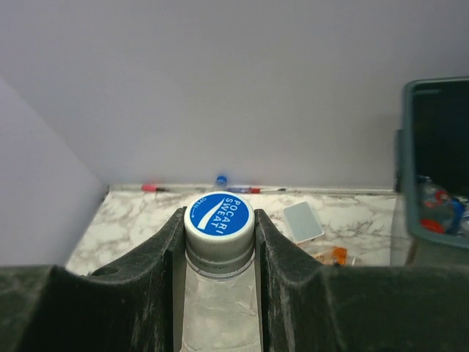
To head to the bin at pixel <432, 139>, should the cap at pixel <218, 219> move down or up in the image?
Up
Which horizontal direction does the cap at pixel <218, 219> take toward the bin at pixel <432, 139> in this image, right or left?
Right
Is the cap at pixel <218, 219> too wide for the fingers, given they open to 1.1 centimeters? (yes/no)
Yes
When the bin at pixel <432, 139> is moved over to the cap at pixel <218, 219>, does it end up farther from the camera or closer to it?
Closer
